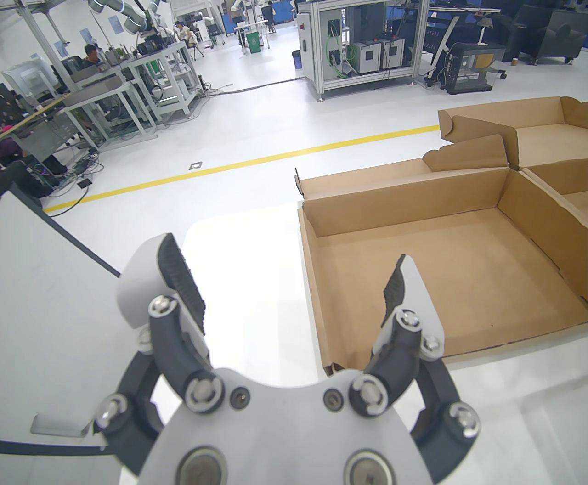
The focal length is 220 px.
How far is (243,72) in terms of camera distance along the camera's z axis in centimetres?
417.8

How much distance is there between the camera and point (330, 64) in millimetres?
2434

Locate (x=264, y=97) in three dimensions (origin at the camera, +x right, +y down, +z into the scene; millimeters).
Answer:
(-327, -2140, 3106)

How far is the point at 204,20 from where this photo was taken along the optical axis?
16.543 feet

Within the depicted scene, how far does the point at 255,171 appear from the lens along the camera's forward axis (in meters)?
1.899

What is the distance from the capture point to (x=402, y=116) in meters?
2.071

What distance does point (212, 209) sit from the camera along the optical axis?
1672mm

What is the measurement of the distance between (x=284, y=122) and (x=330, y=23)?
1.101 metres

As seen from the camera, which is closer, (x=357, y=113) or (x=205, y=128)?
(x=357, y=113)

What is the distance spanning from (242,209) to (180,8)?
5569mm

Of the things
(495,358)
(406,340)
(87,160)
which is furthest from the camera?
(87,160)

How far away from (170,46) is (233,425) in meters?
4.221

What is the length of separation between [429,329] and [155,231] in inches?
73.78

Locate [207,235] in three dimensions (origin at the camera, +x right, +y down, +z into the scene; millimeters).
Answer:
(-151, -19, 418)

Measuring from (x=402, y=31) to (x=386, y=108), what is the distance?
1316 mm

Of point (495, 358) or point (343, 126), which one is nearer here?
point (495, 358)

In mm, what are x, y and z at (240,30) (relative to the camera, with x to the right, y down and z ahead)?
(-1201, -5599, 5382)

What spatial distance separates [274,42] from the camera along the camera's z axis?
16.947 feet

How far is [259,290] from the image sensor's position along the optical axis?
1.068 feet

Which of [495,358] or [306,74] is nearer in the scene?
[495,358]

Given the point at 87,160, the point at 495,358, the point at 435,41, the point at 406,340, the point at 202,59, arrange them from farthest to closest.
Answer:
the point at 202,59, the point at 87,160, the point at 435,41, the point at 495,358, the point at 406,340

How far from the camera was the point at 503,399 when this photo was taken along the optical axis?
0.624ft

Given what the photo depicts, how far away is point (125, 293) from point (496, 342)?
1.065ft
